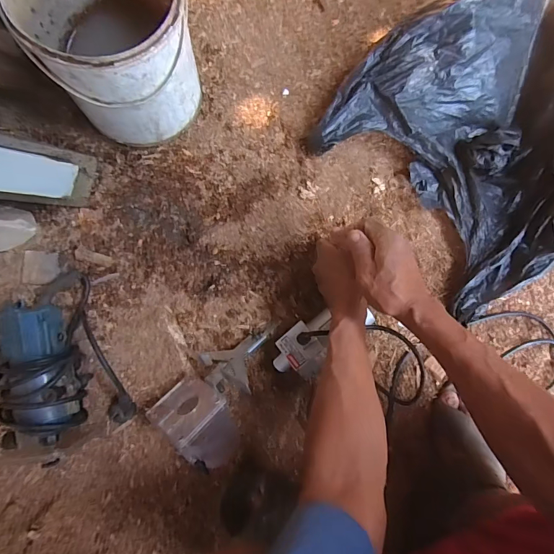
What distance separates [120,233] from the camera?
0.587 meters

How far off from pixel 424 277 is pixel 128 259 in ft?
1.522

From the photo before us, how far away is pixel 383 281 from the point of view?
0.397m

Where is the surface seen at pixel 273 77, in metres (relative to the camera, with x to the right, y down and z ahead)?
(-0.004, -0.322, 0.597)

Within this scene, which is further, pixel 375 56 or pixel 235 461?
pixel 235 461

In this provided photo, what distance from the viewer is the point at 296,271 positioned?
1.936 feet

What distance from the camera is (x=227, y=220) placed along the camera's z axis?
58.5cm

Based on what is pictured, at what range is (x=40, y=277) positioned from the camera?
1.868 feet

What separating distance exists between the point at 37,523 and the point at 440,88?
2.831 ft

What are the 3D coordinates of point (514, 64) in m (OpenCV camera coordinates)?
(0.363, -0.324, 0.537)

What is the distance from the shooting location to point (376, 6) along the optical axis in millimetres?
602

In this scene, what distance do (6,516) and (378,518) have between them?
541 mm

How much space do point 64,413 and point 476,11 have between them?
77.2 cm

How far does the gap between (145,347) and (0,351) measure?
17.6 centimetres

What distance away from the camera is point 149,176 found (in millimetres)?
579

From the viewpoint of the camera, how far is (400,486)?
55.1 centimetres

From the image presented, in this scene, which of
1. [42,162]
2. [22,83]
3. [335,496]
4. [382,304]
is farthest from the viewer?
[22,83]

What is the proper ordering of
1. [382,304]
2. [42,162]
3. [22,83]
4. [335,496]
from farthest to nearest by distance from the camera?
[22,83]
[42,162]
[382,304]
[335,496]

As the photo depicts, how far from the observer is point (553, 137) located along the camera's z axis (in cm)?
54.6

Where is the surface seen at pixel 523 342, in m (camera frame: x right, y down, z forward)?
(0.399, 0.106, 0.575)

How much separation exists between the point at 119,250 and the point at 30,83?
0.848 feet

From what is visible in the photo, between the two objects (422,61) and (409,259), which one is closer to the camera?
(409,259)

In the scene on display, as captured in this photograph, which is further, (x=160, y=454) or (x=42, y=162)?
(x=160, y=454)
